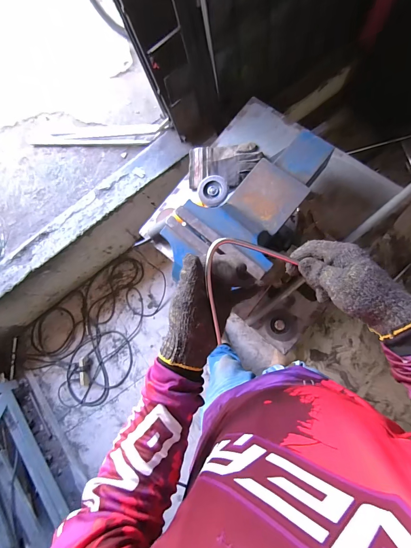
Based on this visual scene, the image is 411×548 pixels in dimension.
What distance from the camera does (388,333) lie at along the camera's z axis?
31.9 cm

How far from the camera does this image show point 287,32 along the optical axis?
98.5 centimetres

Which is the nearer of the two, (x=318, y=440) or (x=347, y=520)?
(x=347, y=520)

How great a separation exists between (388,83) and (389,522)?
1.541 m

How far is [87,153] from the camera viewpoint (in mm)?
1320

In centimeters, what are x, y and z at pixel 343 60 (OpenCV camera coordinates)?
(63.0, -97.4, 126.4)

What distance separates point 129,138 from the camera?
1298 mm

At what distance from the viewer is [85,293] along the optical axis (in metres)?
1.482

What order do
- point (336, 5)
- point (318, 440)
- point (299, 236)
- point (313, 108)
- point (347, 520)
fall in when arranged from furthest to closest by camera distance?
point (313, 108), point (336, 5), point (299, 236), point (318, 440), point (347, 520)

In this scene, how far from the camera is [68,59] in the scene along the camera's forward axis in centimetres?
145.5

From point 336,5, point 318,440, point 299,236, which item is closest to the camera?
point 318,440

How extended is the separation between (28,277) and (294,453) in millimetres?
1254

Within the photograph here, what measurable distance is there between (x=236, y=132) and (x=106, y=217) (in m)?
0.618

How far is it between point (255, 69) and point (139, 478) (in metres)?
1.246

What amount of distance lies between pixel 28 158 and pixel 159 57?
3.030ft

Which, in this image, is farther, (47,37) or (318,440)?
(47,37)

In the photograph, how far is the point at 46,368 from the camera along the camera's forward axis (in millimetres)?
1480

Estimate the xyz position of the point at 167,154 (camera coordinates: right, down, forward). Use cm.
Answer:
(-15.6, -49.2, 114.1)

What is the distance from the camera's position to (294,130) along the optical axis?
88.7 centimetres

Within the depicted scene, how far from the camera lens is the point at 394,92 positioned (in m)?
1.182

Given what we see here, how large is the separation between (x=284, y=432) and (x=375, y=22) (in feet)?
4.955

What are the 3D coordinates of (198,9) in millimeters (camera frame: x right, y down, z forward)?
(-19, -697, 730)
